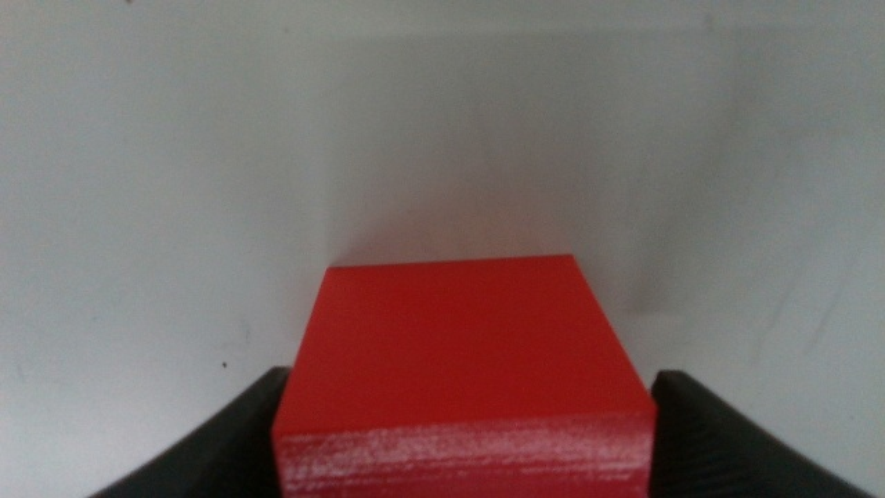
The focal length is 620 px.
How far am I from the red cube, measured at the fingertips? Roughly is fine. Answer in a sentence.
The red cube lies roughly 3 centimeters from the fingertips.
